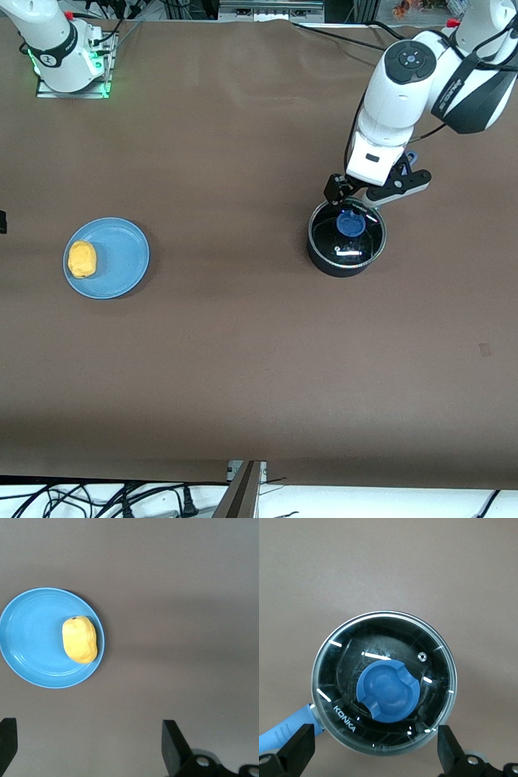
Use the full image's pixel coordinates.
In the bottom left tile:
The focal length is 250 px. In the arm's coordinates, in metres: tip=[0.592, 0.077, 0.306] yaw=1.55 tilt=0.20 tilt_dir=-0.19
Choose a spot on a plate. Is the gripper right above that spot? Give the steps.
Plate: at (27, 637)
Spot straight below the gripper: (106, 616)
Error right in the picture ≈ -0.151 m
Error up in the picture ≈ -0.040 m
Picture right, in the arm's axes = (cos(yaw), sin(yaw)) = (cos(1.55), sin(1.55)) = (0.021, 1.000)
Picture up, in the arm's axes = (-sin(yaw), cos(yaw)) = (-1.000, 0.021)
Move = error right · picture right + error up · picture up = -0.151 · (0.021, 1.000) + (-0.040) · (-1.000, 0.021) = (0.037, -0.152) m
Target = tip + move = (0.592, 0.077) + (0.037, -0.152) = (0.629, -0.075) m
Length of the move = √(0.037² + (-0.152)²) = 0.156 m
Lined up (within 0.02 m)? 0.156 ≥ 0.02, so no
